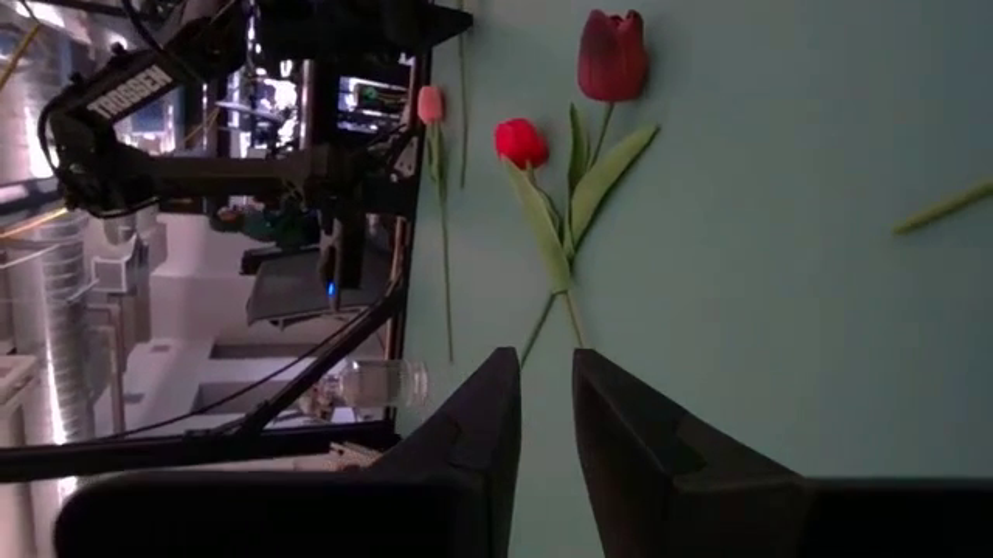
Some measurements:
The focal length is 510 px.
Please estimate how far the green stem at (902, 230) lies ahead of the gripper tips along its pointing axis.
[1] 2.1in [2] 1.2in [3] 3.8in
[1] 2.1in
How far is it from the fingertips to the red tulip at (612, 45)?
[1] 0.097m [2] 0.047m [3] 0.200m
[3] 0.200m
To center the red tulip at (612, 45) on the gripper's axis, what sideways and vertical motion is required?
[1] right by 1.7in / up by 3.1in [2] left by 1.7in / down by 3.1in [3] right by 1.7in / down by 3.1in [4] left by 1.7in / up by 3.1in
[1] right by 1.7in / up by 3.1in
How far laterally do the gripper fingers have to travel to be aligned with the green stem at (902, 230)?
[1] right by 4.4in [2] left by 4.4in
[1] right by 4.4in
